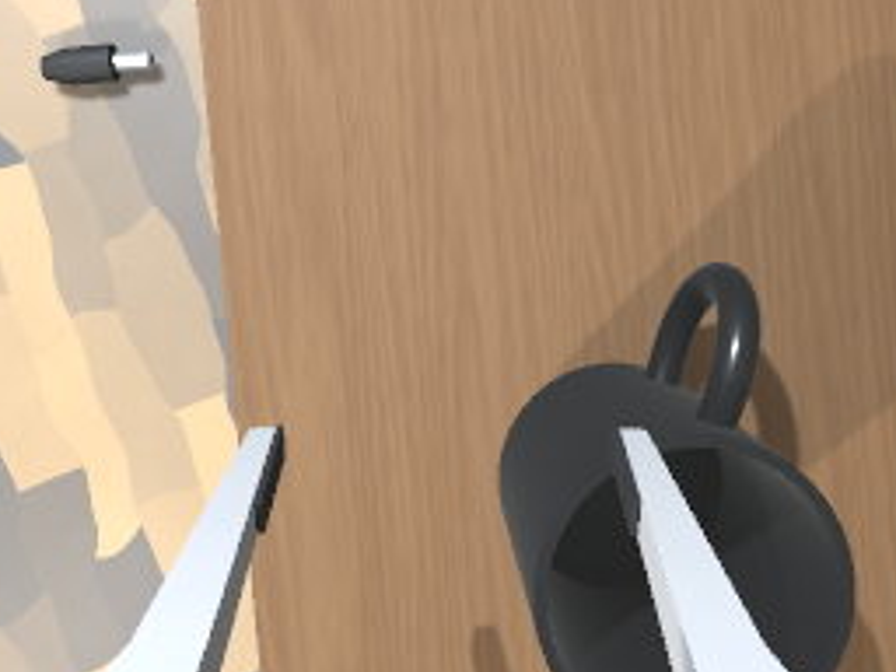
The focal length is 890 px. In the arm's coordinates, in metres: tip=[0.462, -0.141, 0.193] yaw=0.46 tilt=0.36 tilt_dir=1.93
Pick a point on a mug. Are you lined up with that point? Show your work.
Mug: pixel (726, 495)
Where the gripper would land: (433, 336)
Offset right in the picture ≈ 0.087 m
Offset up in the picture ≈ -0.047 m
Picture right, in the arm's axes = (cos(yaw), sin(yaw)) = (cos(0.46), sin(0.46)) = (0.896, 0.444)
Picture up, in the arm's axes = (-sin(yaw), cos(yaw)) = (-0.444, 0.896)
Move = offset right * picture right + offset up * picture up = 0.087 * (0.896, 0.444) + (-0.047) * (-0.444, 0.896) = (0.099, -0.003) m
Goal = tip + move = (0.462, -0.141) + (0.099, -0.003) = (0.561, -0.144) m
Distance to move = sqrt(0.099^2 + (-0.003)^2) = 0.099 m
Lined up (within 0.02 m)? 0.099 >= 0.02, so no
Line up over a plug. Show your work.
Plug: pixel (92, 64)
Where the gripper would land: (433, 336)
Offset right in the picture ≈ -0.099 m
Offset up in the picture ≈ 0.081 m
Picture right, in the arm's axes = (cos(yaw), sin(yaw)) = (cos(0.46), sin(0.46)) = (0.896, 0.444)
Picture up, in the arm's axes = (-sin(yaw), cos(yaw)) = (-0.444, 0.896)
Move = offset right * picture right + offset up * picture up = -0.099 * (0.896, 0.444) + 0.081 * (-0.444, 0.896) = (-0.125, 0.029) m
Goal = tip + move = (0.462, -0.141) + (-0.125, 0.029) = (0.337, -0.112) m
Distance to move = sqrt((-0.125)^2 + 0.029^2) = 0.128 m
Lined up before the move (within 0.02 m)? 0.128 >= 0.02, so no
